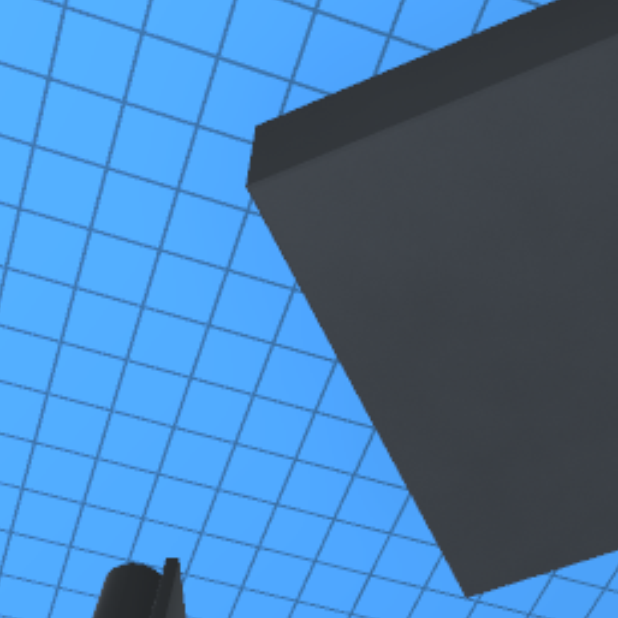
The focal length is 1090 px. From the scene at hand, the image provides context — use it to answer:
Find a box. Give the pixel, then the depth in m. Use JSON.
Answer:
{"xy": [554, 280], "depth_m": 0.233}

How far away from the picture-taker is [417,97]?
223 millimetres

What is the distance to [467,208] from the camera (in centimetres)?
22.4

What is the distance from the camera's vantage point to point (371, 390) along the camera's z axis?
0.816 feet

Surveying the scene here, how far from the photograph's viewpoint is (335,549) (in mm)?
321

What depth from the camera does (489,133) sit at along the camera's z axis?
21.5 cm

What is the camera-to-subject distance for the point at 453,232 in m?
0.227

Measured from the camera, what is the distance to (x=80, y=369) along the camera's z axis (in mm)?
289
